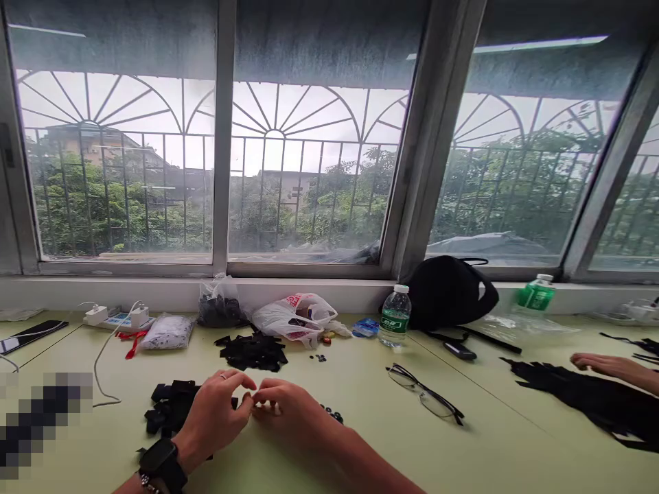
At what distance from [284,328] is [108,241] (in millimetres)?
6459

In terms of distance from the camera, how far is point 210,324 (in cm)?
57.0

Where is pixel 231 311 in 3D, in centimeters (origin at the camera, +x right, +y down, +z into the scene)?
(-27.7, 25.9, 59.1)

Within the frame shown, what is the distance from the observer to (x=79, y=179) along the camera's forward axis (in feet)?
11.405

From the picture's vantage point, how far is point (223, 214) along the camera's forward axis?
0.669m

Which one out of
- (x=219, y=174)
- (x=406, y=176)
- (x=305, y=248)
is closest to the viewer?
(x=219, y=174)

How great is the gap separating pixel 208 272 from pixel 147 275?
235mm

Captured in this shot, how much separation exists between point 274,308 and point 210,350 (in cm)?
23.9

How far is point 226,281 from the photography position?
1.994 ft

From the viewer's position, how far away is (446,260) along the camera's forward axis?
0.908 meters

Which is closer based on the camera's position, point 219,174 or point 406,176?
point 219,174

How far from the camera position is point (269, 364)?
49.8 cm

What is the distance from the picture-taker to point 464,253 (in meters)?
1.376

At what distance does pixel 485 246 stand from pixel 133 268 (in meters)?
1.609

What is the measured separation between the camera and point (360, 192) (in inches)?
119.09

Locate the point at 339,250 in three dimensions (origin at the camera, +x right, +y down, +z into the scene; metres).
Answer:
(0.039, 0.021, 1.054)

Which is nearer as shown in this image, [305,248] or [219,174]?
[219,174]

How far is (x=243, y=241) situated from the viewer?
17.734 ft

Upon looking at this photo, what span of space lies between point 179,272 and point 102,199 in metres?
5.885

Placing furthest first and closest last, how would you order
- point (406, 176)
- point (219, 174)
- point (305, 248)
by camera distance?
point (305, 248)
point (406, 176)
point (219, 174)

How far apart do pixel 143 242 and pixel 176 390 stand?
211.89 inches

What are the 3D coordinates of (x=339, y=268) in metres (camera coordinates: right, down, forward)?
(0.036, 0.118, 0.985)
